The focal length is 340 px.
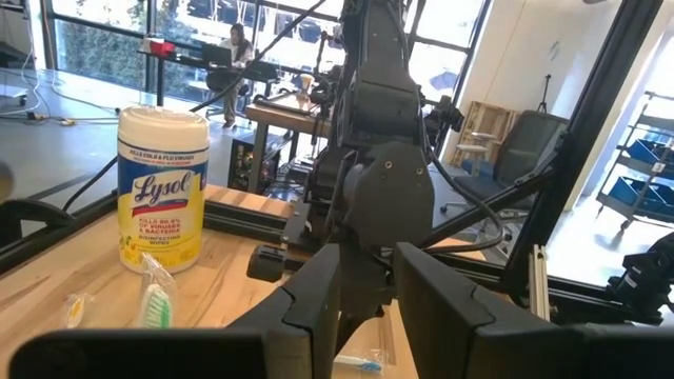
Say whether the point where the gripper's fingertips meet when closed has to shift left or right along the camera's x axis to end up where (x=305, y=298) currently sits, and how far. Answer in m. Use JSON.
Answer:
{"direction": "left", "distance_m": 0.017}

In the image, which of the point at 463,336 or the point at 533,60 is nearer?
the point at 463,336

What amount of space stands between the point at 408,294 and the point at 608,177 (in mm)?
4924

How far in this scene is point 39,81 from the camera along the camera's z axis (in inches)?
160.02

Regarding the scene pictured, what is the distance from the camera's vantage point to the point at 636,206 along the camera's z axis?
3569mm

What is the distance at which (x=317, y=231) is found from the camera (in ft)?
1.95

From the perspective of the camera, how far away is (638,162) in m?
3.69

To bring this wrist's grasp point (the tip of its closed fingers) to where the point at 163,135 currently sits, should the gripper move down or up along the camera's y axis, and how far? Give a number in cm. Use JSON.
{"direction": "up", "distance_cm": 8.7}

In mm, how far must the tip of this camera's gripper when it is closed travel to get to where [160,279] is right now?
136

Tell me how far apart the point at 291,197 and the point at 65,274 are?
1.97 metres

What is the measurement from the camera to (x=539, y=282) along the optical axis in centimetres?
55.3

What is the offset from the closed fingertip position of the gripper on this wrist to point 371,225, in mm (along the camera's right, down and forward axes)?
(13, 5, 136)

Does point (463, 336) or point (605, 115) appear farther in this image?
point (605, 115)

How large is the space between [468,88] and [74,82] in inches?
199.35

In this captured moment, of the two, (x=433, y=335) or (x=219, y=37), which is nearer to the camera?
(x=433, y=335)

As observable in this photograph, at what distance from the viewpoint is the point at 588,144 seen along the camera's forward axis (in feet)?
1.67

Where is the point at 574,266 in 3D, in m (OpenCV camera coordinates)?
(1.915, 0.604, 2.749)

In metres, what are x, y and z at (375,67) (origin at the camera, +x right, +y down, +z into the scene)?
(0.035, -0.122, 0.333)

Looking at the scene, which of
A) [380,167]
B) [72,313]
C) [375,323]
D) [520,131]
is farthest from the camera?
[520,131]

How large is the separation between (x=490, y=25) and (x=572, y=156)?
430.4 centimetres

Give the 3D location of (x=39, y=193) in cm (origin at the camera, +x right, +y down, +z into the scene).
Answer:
(-190.3, 0.3, 214.1)

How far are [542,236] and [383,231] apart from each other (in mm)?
450

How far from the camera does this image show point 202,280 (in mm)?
477

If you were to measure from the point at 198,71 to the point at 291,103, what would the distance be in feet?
8.14

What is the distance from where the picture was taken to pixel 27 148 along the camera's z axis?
8.805 ft

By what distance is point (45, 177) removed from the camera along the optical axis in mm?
2334

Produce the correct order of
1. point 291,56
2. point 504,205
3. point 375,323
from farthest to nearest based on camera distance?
point 291,56, point 504,205, point 375,323
